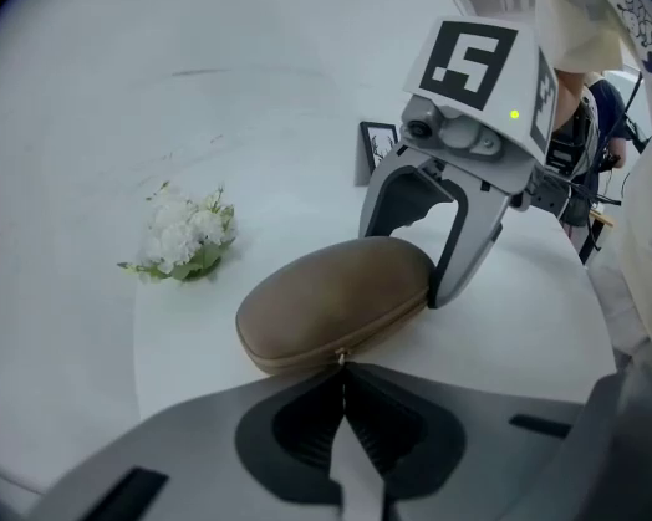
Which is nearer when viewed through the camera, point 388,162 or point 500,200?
point 500,200

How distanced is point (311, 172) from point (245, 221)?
0.211 meters

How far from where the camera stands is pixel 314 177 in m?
0.471

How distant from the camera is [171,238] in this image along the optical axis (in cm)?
17.2

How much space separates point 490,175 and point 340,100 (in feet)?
1.699

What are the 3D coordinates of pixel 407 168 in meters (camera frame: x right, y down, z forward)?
(0.066, -0.077, 0.140)

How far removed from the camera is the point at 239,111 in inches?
12.01

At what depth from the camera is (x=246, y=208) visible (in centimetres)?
38.7

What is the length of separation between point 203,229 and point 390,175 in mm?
207

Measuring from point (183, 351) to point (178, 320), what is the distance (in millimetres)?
49

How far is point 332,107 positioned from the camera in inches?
16.70

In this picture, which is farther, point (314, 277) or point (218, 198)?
point (218, 198)

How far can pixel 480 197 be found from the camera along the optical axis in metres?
0.092

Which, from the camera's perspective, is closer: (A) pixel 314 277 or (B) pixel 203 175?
(A) pixel 314 277

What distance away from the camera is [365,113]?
0.491 meters

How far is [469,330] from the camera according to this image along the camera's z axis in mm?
130

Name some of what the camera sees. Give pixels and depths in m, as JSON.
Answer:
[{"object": "case", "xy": [332, 300], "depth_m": 0.111}]

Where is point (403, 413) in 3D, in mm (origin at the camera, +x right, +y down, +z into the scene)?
(29, 58, 54)
